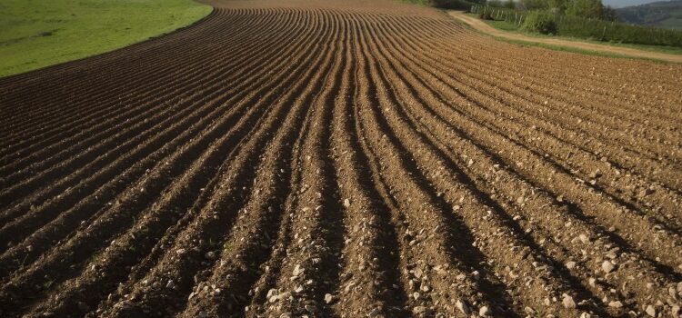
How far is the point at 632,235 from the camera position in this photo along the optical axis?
7000mm

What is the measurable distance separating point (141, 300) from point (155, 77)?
2022cm

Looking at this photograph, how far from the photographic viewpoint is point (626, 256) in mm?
6238

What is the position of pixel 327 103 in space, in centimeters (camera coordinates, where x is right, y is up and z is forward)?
(-56, 239, 1809)

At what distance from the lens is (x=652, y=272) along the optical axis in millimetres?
5828

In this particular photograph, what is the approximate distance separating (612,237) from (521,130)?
6.17 meters

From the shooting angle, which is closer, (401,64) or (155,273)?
(155,273)

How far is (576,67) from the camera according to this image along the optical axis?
2136cm

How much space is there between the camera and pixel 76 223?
9109mm

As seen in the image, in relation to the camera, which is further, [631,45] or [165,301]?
[631,45]

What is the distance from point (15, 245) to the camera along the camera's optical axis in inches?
338

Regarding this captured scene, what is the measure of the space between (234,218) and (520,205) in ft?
19.5

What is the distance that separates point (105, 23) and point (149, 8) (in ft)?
47.8

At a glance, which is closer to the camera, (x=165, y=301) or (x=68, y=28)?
(x=165, y=301)

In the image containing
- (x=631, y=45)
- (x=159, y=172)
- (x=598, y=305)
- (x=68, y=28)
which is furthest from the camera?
(x=68, y=28)

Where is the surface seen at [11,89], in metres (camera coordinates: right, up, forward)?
(-17.93, 3.78, 22.98)

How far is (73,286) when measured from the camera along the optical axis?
6.93 meters

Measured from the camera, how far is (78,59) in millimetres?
30750

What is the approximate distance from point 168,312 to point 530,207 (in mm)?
6746

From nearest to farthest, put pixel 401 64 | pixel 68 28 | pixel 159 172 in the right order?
pixel 159 172, pixel 401 64, pixel 68 28

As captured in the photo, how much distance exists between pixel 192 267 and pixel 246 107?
11153 mm

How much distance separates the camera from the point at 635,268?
235 inches

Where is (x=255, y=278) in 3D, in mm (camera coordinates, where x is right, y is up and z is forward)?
(-1440, -2003, 7078)
